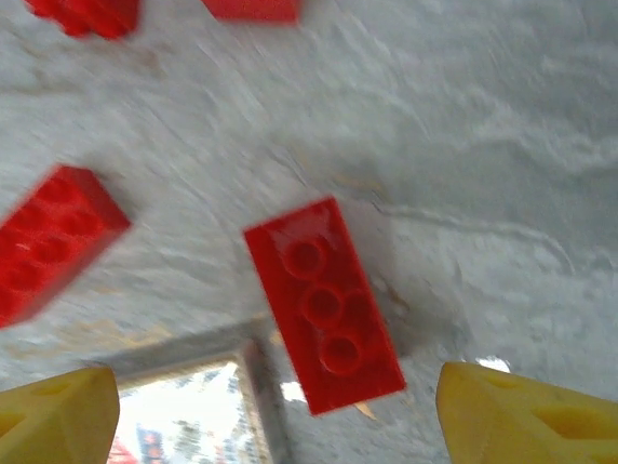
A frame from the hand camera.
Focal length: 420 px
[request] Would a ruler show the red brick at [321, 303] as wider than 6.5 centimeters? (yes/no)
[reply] No
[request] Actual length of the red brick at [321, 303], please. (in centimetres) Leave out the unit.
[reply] 6.3
